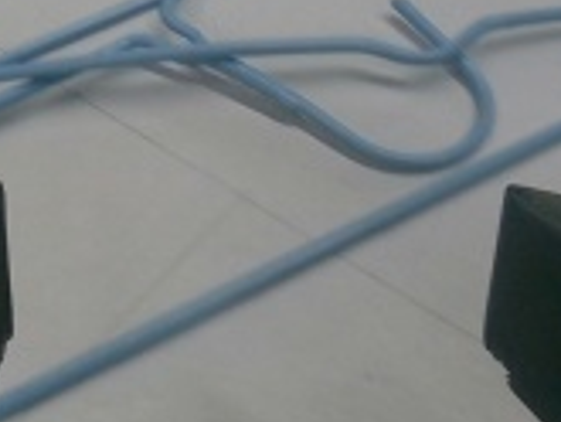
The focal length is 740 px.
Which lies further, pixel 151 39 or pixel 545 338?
pixel 151 39

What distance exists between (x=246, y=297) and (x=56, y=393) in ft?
0.160

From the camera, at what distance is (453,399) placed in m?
0.164

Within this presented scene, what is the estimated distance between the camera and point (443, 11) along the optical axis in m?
0.241

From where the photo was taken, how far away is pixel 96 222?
7.37 inches

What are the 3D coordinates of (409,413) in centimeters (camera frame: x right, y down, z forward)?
(2.6, 4.3, 16.1)

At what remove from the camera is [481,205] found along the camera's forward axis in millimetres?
196

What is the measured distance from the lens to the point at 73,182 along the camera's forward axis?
0.195m

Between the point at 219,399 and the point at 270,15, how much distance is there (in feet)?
0.424

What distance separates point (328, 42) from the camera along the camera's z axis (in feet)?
0.748

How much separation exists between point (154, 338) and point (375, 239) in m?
0.060

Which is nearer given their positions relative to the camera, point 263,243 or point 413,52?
point 263,243

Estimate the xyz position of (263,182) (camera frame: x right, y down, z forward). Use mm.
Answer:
(-5, -8, 198)

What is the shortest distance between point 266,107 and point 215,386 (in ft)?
0.283

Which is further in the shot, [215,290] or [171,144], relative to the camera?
[171,144]

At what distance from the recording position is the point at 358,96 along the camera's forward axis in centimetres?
21.7

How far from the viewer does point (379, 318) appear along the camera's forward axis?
0.175 metres
